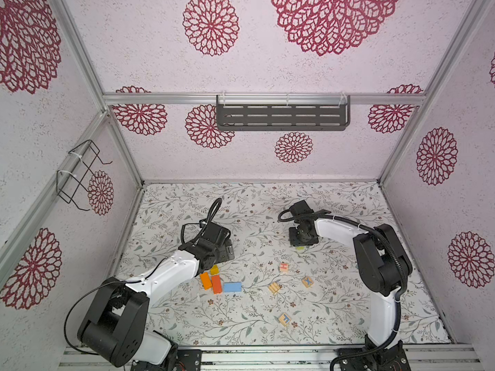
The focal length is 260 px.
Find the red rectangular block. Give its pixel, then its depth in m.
(215, 280), 0.921 m
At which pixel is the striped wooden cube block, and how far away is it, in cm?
(274, 287), 89.4 cm
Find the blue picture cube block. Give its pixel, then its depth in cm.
(285, 319), 82.4 cm
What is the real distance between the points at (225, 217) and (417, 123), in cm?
85.9
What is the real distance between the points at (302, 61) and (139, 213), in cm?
88.2
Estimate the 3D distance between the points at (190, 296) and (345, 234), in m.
0.564
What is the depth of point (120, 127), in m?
1.050
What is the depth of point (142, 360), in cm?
57.0
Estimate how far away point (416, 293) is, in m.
0.894
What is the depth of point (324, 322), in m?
0.834
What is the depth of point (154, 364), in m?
0.619
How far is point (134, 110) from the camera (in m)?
0.997
